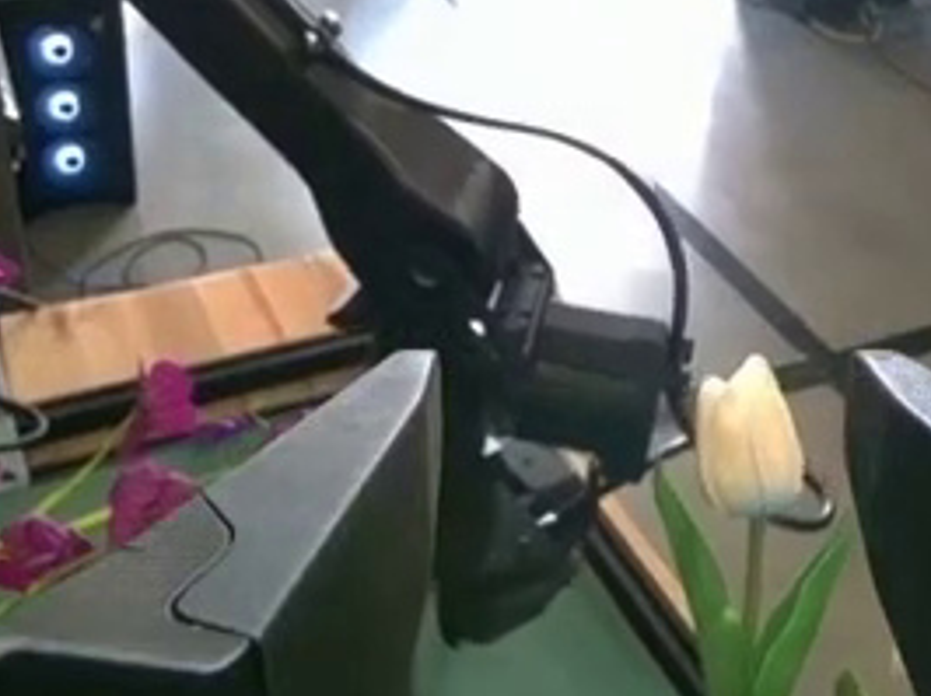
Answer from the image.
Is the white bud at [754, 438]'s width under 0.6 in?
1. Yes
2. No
2
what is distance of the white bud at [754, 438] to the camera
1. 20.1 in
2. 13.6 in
2
